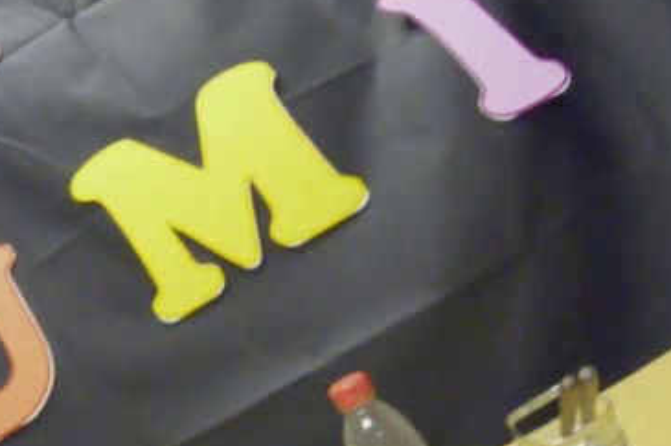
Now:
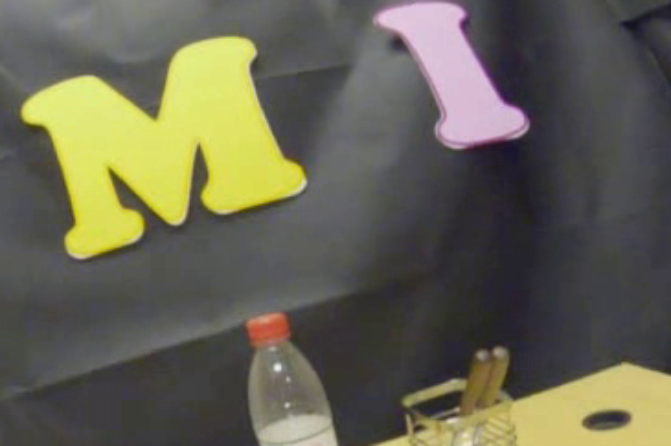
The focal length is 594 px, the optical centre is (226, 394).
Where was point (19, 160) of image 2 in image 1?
[86, 239]
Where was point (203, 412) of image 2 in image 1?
[333, 443]
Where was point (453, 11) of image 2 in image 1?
out of view
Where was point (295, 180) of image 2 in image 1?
[357, 194]
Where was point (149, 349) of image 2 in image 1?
[266, 394]
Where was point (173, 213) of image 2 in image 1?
[248, 257]
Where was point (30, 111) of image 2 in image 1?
[78, 188]
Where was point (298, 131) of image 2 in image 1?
[344, 141]
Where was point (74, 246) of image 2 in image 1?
[164, 311]
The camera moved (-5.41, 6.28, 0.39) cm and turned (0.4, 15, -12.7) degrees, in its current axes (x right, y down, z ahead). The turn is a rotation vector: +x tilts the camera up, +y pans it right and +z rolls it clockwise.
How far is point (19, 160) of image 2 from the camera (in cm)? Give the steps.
Match in image 1: (86, 239)
Lens distortion: too large to triangulate
Depth by eye ~ 74.7 cm
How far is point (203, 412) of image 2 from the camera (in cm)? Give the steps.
Match in image 1: (333, 443)
Lens distortion: too large to triangulate
Depth by eye ~ 81.3 cm
